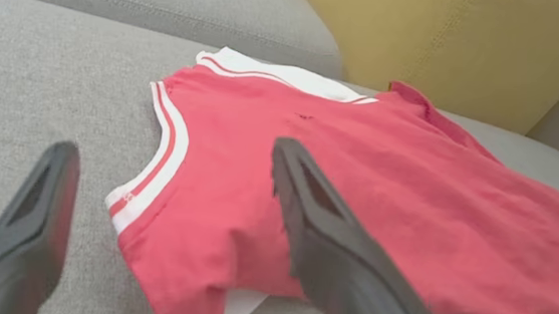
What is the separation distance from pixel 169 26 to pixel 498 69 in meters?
0.467

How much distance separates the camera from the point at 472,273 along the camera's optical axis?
329 mm

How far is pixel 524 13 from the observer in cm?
69.5

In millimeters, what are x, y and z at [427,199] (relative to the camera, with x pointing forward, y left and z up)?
(353, -94, -27)

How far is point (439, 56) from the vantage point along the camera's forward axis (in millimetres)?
719

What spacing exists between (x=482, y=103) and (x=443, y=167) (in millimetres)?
451

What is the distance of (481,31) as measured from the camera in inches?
27.53

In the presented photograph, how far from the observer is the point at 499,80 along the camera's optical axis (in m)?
0.767

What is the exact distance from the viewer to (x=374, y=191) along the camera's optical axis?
1.053 feet

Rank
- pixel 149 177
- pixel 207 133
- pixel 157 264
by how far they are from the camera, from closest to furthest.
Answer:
pixel 157 264, pixel 149 177, pixel 207 133

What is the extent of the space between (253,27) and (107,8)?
195 millimetres

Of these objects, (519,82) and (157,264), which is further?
(519,82)

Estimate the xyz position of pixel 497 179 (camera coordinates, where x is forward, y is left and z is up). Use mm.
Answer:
(407, -158, -15)

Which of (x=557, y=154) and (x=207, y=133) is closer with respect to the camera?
(x=207, y=133)

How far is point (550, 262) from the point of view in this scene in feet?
1.259

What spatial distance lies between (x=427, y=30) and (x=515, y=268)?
1.415 feet

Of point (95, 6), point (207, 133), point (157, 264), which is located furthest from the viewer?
point (95, 6)

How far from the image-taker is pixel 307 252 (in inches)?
3.41

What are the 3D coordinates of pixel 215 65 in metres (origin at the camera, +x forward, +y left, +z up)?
(0.377, 0.049, 0.071)

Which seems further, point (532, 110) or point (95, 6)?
point (532, 110)

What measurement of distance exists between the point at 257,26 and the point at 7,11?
0.366m

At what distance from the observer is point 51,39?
0.326 metres

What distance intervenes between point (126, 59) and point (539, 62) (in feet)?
2.069
